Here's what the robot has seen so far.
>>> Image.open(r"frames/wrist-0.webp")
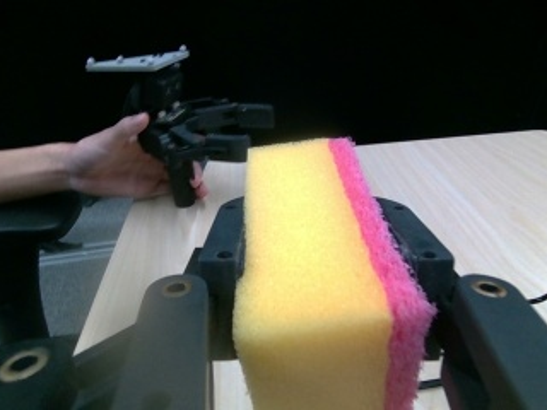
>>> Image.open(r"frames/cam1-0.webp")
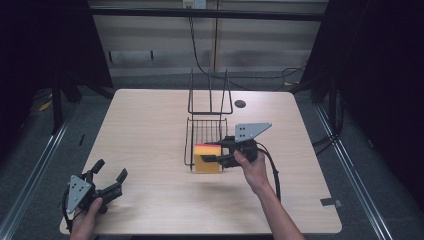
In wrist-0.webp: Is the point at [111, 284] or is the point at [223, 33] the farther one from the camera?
point at [223, 33]
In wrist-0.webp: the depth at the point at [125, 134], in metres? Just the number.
0.349
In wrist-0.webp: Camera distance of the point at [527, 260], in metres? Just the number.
0.323
